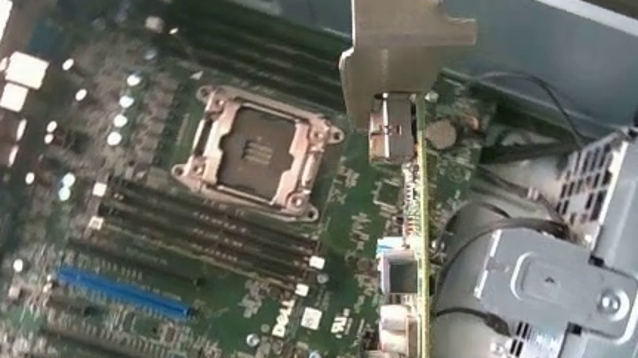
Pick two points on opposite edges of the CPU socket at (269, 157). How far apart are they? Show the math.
Real size: about 8.5 cm
Edges: (196, 134), (317, 173)
Apparent size = sqrt((317 - 196)^2 + (173 - 134)^2) = 127 px
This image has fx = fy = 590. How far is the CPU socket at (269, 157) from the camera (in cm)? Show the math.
Distance = focal length * real size / apparent size = 590 * 8.5 / 127 = 39.5 cm
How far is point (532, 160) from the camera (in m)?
0.416
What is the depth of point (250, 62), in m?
0.392
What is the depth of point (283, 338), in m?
0.394
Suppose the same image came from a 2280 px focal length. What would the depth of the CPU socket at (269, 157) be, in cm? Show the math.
Distance = focal length * real size / apparent size = 2280 * 8.5 / 127 = 152.6 cm
